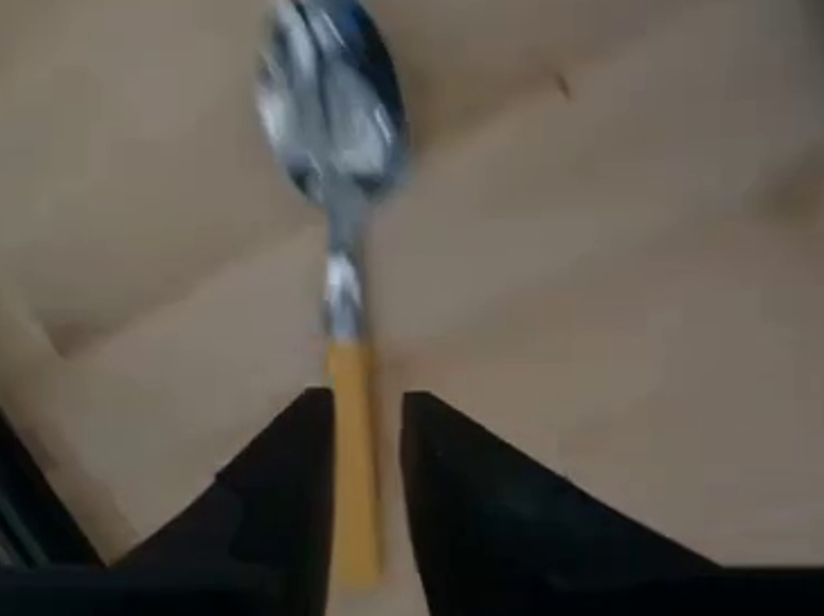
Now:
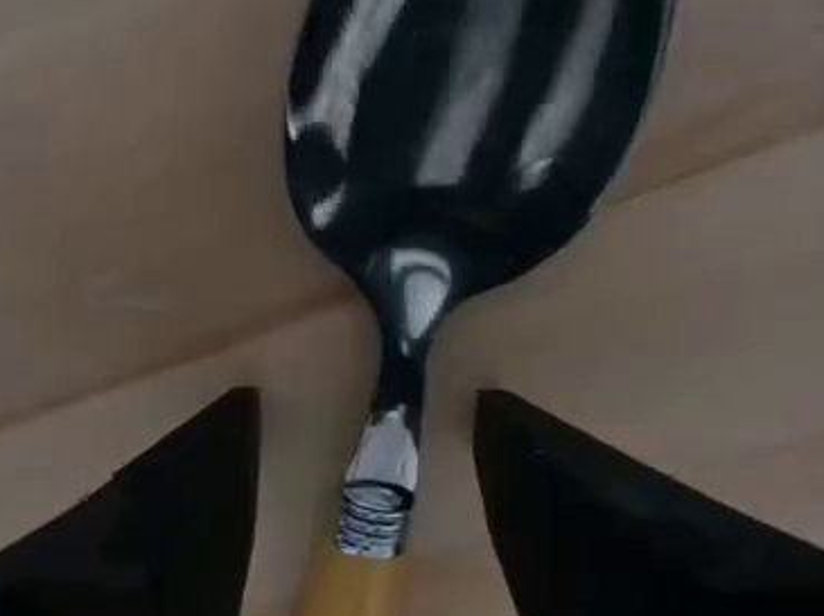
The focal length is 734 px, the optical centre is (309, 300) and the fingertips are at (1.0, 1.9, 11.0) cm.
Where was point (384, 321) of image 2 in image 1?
[329, 221]
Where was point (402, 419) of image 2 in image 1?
[345, 270]
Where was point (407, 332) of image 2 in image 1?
[342, 228]
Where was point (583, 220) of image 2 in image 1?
[397, 169]
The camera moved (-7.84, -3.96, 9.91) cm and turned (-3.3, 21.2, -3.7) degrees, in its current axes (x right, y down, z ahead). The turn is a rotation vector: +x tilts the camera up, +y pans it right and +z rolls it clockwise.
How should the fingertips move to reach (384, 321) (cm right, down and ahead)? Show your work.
In image 1: (329, 221)
Lens distortion: small
Without the rotation = (329, 221) rotated by (3.3, -21.2, 3.7) degrees = (53, 164)
Shift in x = 53 - 384 = -331 px
Pixels from centre = 53 - 309 = -256 px
Depth = (focal length × move right - pixels from centre × move ahead) / shift = (734 × (-7.84) - (-256) × 9.91) / (-331) = (-5754.56 - (-2536.96)) / (-331) = -3217.6 / (-331) = 9.7 cm
Right of the camera = (x - centre x) × depth / focal length = (384 - 309) × 9.7 / 734 = 1.0 cm
Down from the camera = (y - centre y) × depth / focal length = (321 - 300) × 9.7 / 734 = 0.3 cm
Offset = (right, down, depth) - fingertips = (1.0, 0.3, 9.7) - (1.0, 1.9, 11.0) = (0.0, -1.6, -1.3) cm
Between the fingers? no
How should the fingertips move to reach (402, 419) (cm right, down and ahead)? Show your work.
In image 1: (345, 270)
Lens distortion: small
Without the rotation = (345, 270) rotated by (3.3, -21.2, 3.7) degrees = (68, 218)
Shift in x = 68 - 402 = -334 px
Pixels from centre = 68 - 309 = -241 px
Depth = (focal length × move right - pixels from centre × move ahead) / shift = (734 × (-7.84) - (-241) × 9.91) / (-334) = (-5754.56 - (-2388.31)) / (-334) = -3366.25 / (-334) = 10.1 cm
Right of the camera = (x - centre x) × depth / focal length = (402 - 309) × 10.1 / 734 = 1.3 cm
Down from the camera = (y - centre y) × depth / focal length = (419 - 300) × 10.1 / 734 = 1.6 cm
Offset = (right, down, depth) - fingertips = (1.3, 1.6, 10.1) - (1.0, 1.9, 11.0) = (0.3, -0.3, -0.9) cm
Between the fingers? yes
